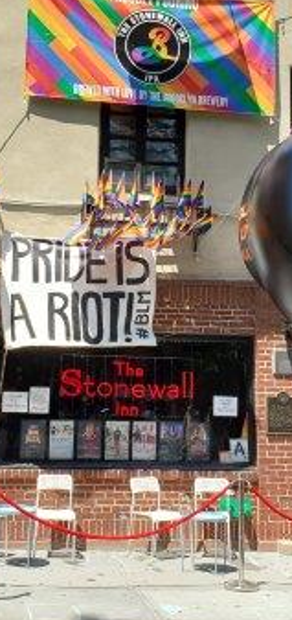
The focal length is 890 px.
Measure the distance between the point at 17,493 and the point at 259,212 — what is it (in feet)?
20.2

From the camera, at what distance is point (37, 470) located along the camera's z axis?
10.6m

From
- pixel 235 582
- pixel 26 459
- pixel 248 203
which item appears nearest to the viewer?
pixel 248 203

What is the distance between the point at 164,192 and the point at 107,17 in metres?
2.35

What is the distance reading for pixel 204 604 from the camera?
27.5ft

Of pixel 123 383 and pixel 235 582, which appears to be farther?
pixel 123 383

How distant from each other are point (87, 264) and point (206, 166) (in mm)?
2038

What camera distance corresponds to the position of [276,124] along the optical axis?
11.6 meters

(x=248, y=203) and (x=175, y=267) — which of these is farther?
(x=175, y=267)

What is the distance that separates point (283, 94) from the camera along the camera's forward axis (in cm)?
1167

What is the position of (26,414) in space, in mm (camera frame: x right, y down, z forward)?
(-1449, 1268, 10867)

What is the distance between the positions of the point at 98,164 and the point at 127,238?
1098 mm

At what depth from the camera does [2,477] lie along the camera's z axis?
10.5 m

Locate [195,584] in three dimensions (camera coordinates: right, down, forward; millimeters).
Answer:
(498, 2758, 9159)

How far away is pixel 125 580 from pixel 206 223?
4224 mm

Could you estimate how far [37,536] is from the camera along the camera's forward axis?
10536 mm

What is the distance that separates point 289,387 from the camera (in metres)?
11.2

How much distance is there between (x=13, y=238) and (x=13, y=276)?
46cm

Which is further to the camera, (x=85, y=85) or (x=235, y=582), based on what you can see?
(x=85, y=85)

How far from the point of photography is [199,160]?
11316mm

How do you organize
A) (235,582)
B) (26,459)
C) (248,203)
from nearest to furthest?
1. (248,203)
2. (235,582)
3. (26,459)

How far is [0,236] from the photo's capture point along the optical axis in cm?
1052

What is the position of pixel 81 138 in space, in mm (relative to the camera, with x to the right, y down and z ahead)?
(-801, -2130, 11054)
